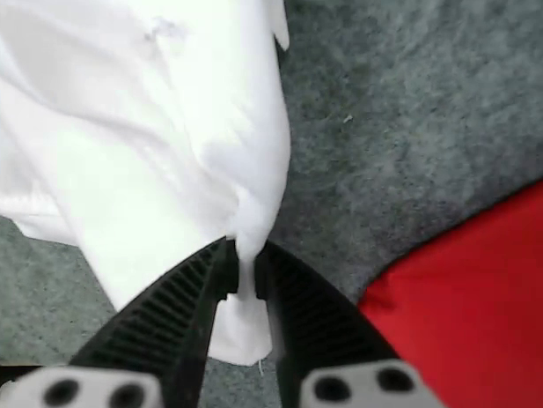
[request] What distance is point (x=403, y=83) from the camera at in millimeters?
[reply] 128
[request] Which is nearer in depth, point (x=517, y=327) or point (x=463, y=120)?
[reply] point (x=463, y=120)
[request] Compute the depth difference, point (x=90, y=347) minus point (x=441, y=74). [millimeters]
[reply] -42
